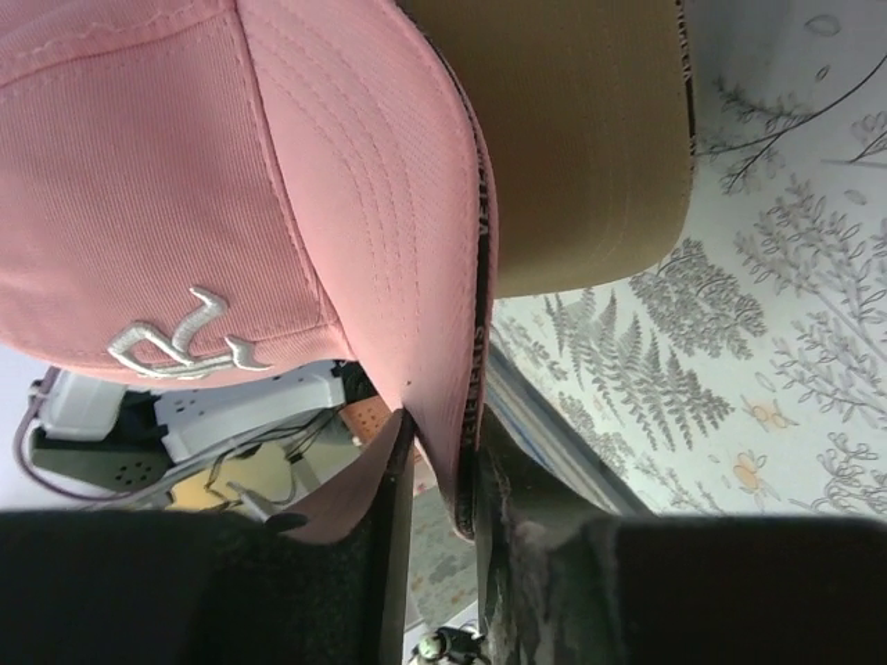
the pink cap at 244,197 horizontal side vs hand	left
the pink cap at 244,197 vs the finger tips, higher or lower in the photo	higher
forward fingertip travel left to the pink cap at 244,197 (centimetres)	4
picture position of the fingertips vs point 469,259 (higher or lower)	lower
